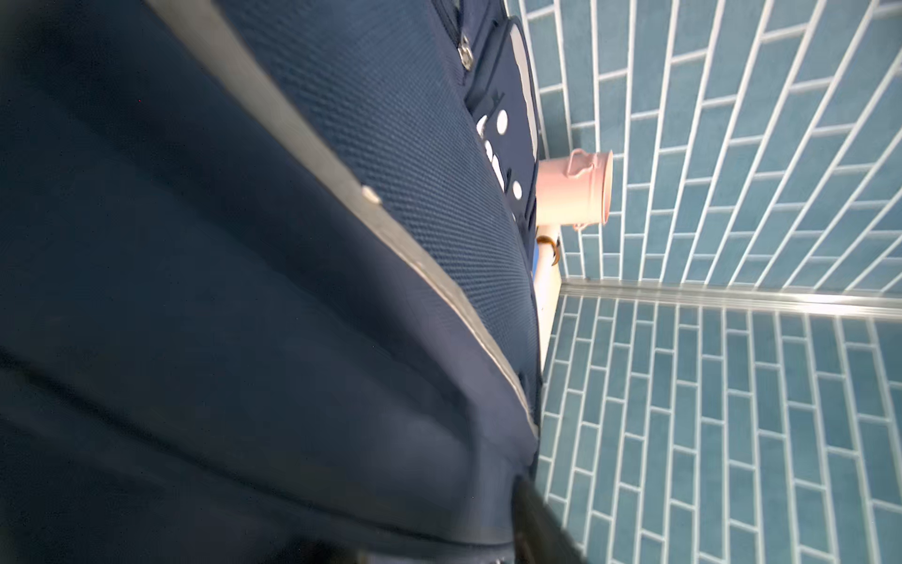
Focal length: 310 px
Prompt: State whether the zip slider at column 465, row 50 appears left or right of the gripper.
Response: Right

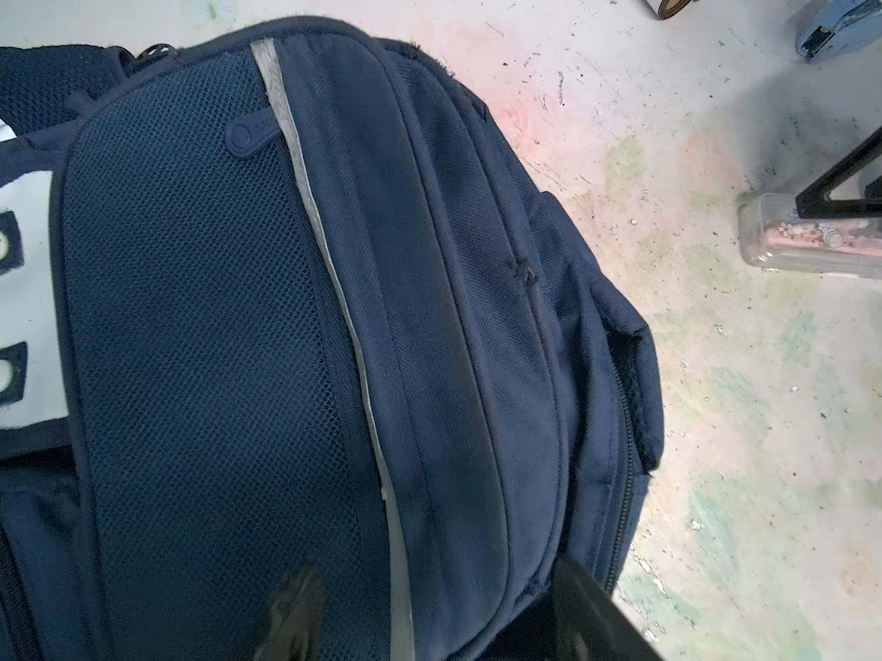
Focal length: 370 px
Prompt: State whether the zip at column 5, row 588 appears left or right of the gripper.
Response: Left

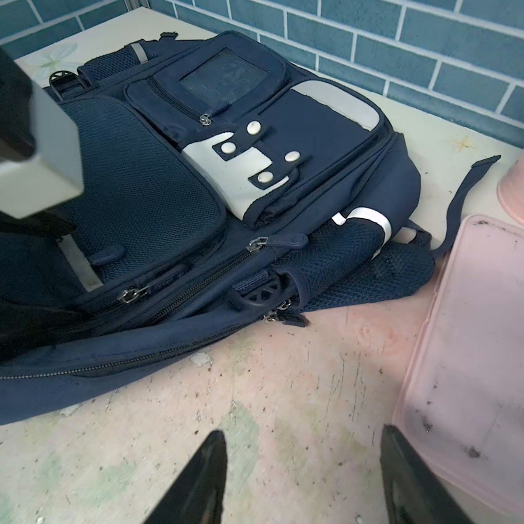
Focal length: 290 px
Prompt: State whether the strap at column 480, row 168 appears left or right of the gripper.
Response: Right

